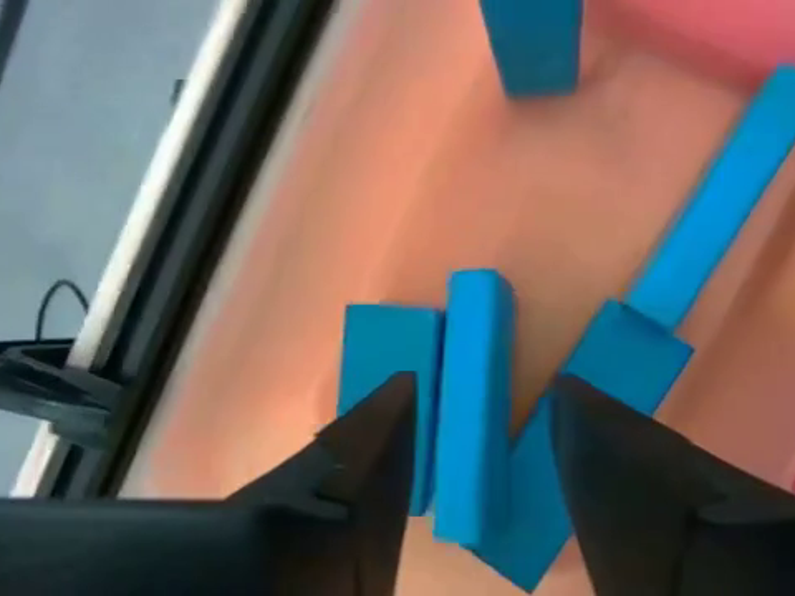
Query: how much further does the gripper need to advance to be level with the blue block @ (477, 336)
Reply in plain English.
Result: Moving straight along its axis, the tool tip reaches the level of the blue block @ (477, 336) after 41 millimetres.
